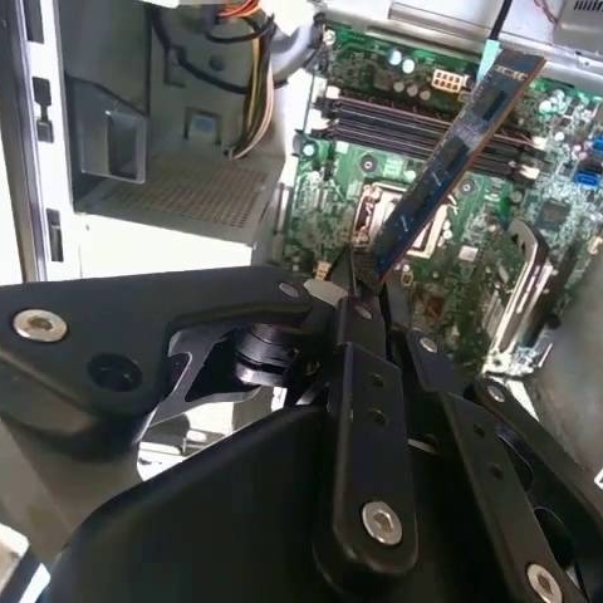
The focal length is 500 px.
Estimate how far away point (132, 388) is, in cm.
6.8
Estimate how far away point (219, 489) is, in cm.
6.4
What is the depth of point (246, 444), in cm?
7.3
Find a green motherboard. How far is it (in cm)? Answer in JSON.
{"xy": [554, 189], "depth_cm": 36.9}
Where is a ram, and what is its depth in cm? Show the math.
Pixel: (454, 156)
Opposite edges: (377, 266), (526, 52)
Size in pixels = sqrt((526 - 377)^2 + (266 - 52)^2) = 261 px
Real size ≈ 6.9 cm
Distance = focal length * real size / size in pixels = 500 * 6.9 / 261 = 13.2 cm
